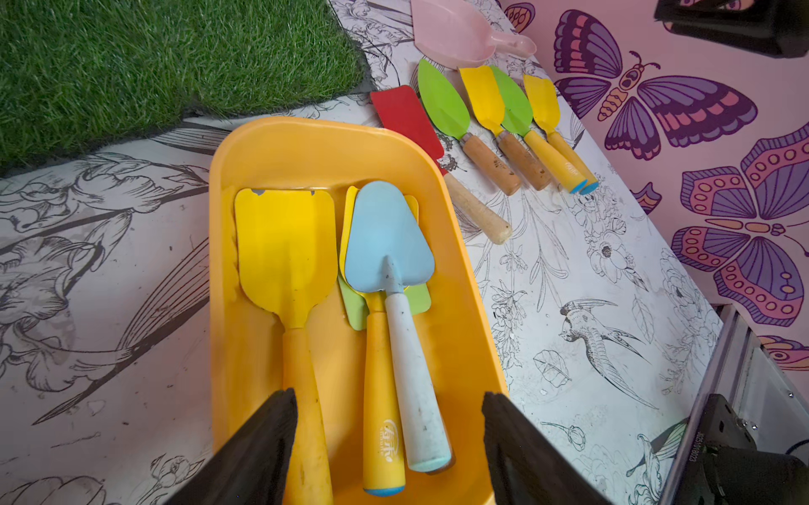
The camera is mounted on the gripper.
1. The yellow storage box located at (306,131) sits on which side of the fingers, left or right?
Left.
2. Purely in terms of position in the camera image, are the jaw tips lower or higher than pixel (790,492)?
Higher.
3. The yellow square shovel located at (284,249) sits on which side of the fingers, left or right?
Left.
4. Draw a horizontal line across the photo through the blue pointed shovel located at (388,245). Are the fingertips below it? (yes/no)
Yes.
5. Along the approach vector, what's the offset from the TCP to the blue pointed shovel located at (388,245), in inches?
~5.7 in.
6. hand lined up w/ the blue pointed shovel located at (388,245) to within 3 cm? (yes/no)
Yes.
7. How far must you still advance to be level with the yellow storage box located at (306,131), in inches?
~6.0 in.
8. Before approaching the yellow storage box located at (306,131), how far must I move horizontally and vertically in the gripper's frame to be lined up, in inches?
Left 2.4 in, up 2.6 in.
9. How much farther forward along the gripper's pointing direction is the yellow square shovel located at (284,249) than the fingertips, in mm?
~116 mm.
